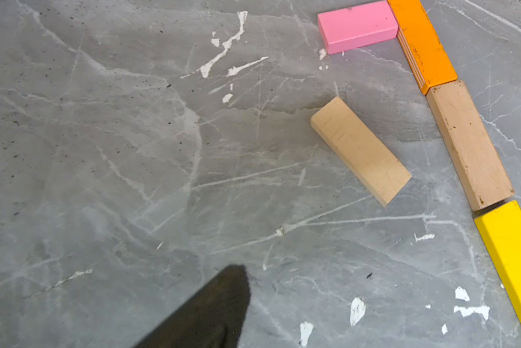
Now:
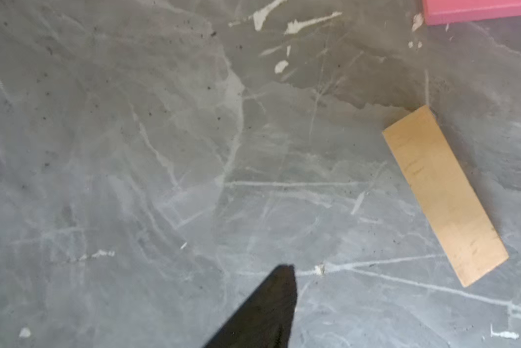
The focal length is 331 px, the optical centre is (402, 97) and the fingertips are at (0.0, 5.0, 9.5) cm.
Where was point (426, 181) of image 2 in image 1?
[347, 141]
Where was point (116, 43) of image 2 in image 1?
[82, 106]
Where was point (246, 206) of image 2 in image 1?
[212, 201]
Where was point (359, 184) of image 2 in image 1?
[301, 163]
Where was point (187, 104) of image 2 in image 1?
[151, 138]
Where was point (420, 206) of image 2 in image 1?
[348, 166]
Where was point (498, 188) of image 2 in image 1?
[398, 143]
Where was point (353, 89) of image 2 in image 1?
[285, 102]
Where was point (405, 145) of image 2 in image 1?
[328, 122]
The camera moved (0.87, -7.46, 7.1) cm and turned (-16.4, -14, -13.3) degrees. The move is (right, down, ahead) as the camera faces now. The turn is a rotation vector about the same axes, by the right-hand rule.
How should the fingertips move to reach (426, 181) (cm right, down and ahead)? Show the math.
Match in image 1: (347, 141)
Lens distortion: small
Without the rotation = (347, 141) rotated by (16.4, 14, 13.3) degrees = (431, 42)
Shift in y = 42 − 181 = -139 px
Pixels from centre = 42 − 97 = -55 px
Depth = (focal length × move down − pixels from centre × move ahead) ÷ shift = (331 × (-7.46) − (-55) × 7.1) ÷ (-139) = (-2469.26 − (-390.5)) ÷ (-139) = -2078.76 ÷ (-139) = 15.0 cm
Right of the camera ≈ 1.1 cm
Down from the camera ≈ 3.6 cm
Offset = (right, down, depth) − fingertips = (1.1, 3.6, 15.0) − (0.0, 5.0, 9.5) = (1.1, -1.4, 5.5) cm
If I closed now, would that point be between the fingertips? no
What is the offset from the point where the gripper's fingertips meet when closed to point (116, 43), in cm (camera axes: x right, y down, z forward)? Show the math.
Match in image 1: (82, 106)
Lens distortion: small
Without the rotation = (82, 106) rotated by (16.4, 14, 13.3) degrees = (213, -41)
Shift in x = 213 − 116 = 97 px
Pixels from centre = 213 − 402 = -189 px
Depth = (focal length × move right − pixels from centre × move ahead) ÷ shift = (331 × 0.87 − (-189) × 7.1) ÷ 97 = (287.97 − (-1341.9)) ÷ 97 = 1629.87 ÷ 97 = 16.8 cm
Right of the camera ≈ -14.6 cm
Down from the camera ≈ -2.5 cm
Offset = (right, down, depth) − fingertips = (-14.6, -2.5, 16.8) − (0.0, 5.0, 9.5) = (-14.6, -7.5, 7.3) cm
If I closed now, would that point be between the fingertips? no
